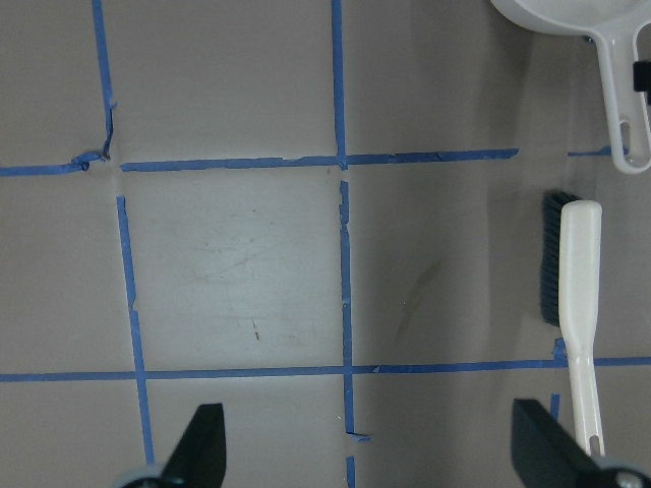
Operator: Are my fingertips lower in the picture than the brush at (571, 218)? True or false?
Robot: True.
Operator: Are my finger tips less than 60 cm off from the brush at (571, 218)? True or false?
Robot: True.
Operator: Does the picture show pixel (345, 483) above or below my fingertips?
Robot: Below.
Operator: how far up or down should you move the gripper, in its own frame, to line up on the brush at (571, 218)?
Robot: Up by 5.1 cm.
